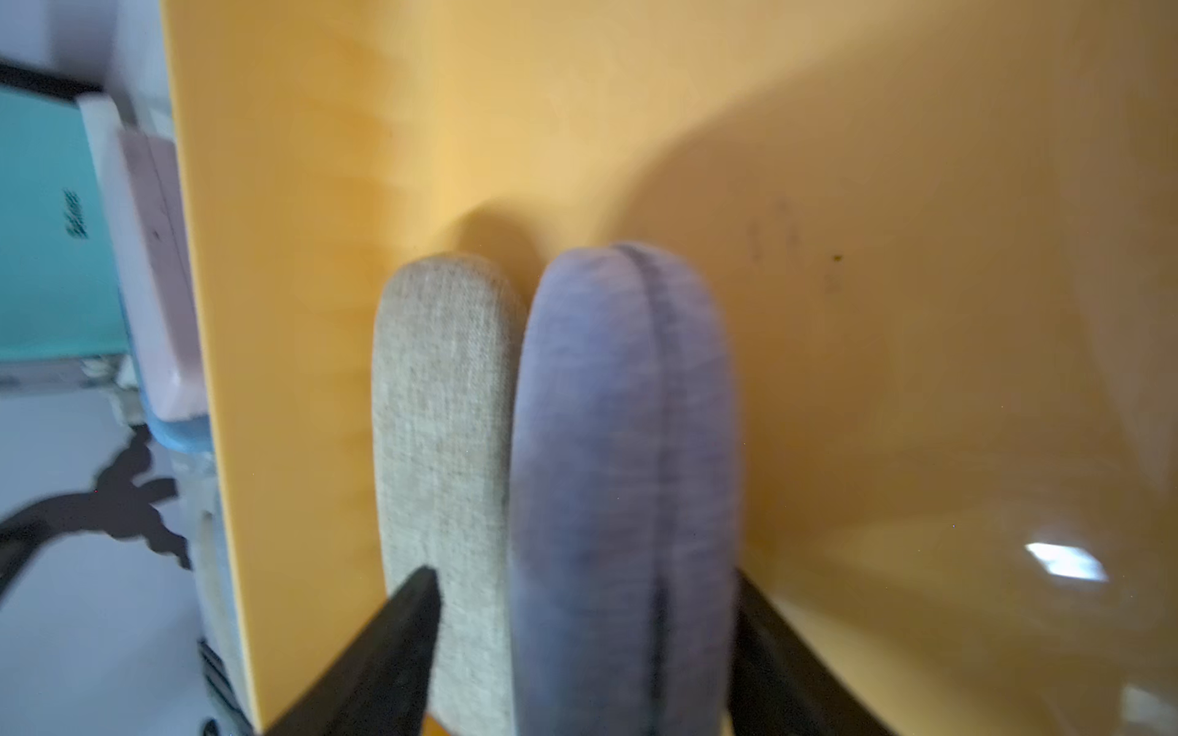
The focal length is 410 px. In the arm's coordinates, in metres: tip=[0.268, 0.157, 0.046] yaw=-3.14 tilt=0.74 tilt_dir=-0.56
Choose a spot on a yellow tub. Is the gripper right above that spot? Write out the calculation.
Yellow tub: at (905, 170)
Spot straight below the gripper: (579, 593)
Error right in the picture: about 0.054 m
Error up in the picture: about 0.086 m
Picture right, in the arm's axes = (cos(yaw), sin(yaw)) = (cos(-3.14), sin(-3.14)) = (-1.000, -0.002)
Picture up, in the arm's axes = (-sin(yaw), cos(yaw)) = (0.002, -1.000)
Move = error right * picture right + error up * picture up = 0.054 * (-1.000, -0.002) + 0.086 * (0.002, -1.000) = (-0.054, -0.086) m
Target = tip + move = (0.268, 0.157) + (-0.054, -0.086) = (0.214, 0.071) m
Length of the move = sqrt((-0.054)^2 + (-0.086)^2) = 0.102 m
Lined up (within 0.02 m)? 0.102 >= 0.02, so no
